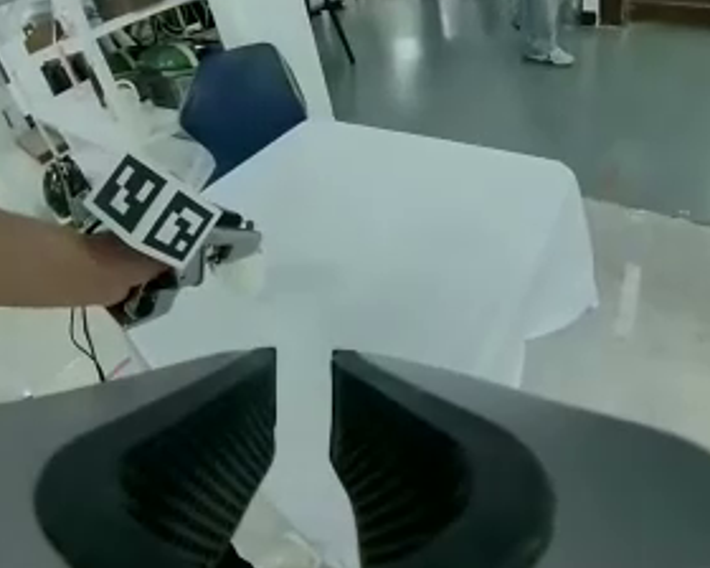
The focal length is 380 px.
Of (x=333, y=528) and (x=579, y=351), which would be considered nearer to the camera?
(x=333, y=528)

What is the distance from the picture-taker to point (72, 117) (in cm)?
163.1

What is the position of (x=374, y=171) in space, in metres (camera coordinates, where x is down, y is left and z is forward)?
(-0.210, -0.038, 0.701)

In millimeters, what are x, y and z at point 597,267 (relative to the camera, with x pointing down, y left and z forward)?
(-15, -623, 934)

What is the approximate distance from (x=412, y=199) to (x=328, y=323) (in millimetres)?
261

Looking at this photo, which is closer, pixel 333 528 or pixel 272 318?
pixel 333 528

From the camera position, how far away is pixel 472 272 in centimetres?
50.5

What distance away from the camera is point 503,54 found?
192.1 centimetres

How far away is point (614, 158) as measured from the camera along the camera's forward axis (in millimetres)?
1156

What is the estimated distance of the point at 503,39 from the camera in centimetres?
208.5

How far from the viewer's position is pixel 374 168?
709mm

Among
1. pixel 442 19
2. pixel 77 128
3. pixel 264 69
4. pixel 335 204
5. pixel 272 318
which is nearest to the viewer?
pixel 272 318

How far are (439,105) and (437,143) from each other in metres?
1.146

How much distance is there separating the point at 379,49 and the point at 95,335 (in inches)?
99.70

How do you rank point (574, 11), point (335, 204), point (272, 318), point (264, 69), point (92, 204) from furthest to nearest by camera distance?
point (574, 11), point (264, 69), point (335, 204), point (272, 318), point (92, 204)

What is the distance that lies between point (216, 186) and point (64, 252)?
545 millimetres

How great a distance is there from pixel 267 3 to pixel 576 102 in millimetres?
1346

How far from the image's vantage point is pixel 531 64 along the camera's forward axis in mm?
1753

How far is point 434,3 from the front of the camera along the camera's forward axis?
3.055 meters

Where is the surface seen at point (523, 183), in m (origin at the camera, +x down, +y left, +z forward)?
(-0.151, -0.277, 0.590)

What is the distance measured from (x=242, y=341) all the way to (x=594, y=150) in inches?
52.51

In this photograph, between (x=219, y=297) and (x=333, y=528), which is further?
(x=219, y=297)

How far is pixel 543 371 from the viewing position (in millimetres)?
853
